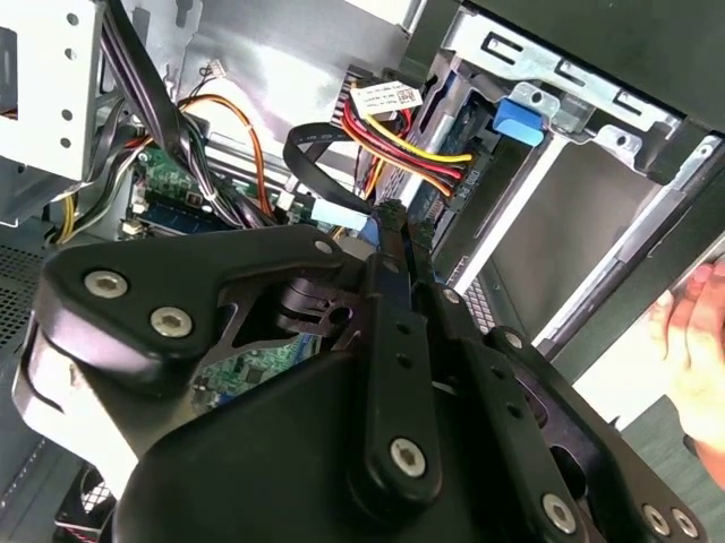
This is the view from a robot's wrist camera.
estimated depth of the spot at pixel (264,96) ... 29.6 cm
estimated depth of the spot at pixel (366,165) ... 26.2 cm
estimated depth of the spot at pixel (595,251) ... 20.9 cm
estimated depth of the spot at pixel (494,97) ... 15.0 cm
